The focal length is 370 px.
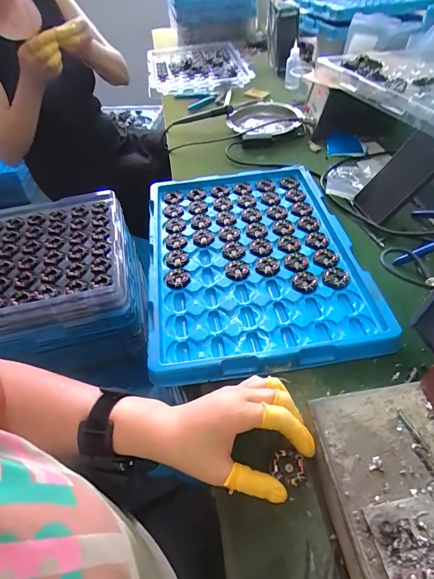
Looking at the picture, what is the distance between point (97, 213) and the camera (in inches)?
26.65

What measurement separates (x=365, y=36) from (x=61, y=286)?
0.880m

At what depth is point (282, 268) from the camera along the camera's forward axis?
482 mm

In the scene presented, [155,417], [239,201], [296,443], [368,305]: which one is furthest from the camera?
[239,201]

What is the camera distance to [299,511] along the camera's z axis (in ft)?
0.982

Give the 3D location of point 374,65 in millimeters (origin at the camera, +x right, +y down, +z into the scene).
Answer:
(299, -425, 693)

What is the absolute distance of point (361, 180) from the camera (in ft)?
2.077

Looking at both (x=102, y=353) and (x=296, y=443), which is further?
(x=102, y=353)

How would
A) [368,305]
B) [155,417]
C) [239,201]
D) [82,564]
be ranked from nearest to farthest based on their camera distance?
[82,564] → [155,417] → [368,305] → [239,201]

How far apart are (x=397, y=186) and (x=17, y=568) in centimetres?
58.1

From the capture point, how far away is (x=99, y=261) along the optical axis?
58.1cm

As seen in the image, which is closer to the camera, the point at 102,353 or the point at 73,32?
the point at 102,353

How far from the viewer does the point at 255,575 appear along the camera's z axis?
27.5 centimetres

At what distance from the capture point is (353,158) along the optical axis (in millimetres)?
681

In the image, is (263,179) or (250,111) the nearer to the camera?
(263,179)

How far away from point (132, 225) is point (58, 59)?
1.649ft

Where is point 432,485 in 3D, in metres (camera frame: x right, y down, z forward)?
(0.155, 0.142, 0.264)

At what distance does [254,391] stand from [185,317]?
158 millimetres

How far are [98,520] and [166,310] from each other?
235mm

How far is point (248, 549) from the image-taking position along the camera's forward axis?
28.4 centimetres

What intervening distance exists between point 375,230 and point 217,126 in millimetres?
429

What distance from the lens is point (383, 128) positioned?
2.378 feet

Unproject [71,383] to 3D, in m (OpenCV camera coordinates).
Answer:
(-0.152, 0.098, 0.381)
